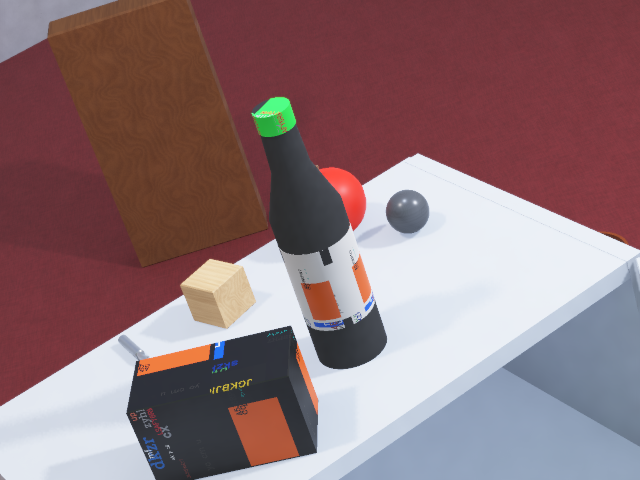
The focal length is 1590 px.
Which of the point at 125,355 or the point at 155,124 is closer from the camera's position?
the point at 125,355

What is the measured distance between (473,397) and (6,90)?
3.210 meters

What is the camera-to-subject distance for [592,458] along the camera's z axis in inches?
57.48

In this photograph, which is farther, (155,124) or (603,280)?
(155,124)

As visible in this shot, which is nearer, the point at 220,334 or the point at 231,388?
the point at 231,388

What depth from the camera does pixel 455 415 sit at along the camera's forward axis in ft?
5.148

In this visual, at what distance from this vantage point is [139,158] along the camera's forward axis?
3342 millimetres

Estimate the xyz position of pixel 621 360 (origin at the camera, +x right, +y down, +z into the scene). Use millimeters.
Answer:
(266, 106, 1401)

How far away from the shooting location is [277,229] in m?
1.237

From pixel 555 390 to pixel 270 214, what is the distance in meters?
0.431

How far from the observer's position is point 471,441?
5.017ft

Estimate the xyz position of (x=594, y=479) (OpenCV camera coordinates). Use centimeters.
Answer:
(24.8, 21.7, 143.6)

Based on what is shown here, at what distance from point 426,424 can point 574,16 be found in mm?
2507

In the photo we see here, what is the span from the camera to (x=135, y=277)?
345.3 cm

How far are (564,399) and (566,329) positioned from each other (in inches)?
4.15

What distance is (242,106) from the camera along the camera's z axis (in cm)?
402.1

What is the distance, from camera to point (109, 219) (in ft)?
12.184
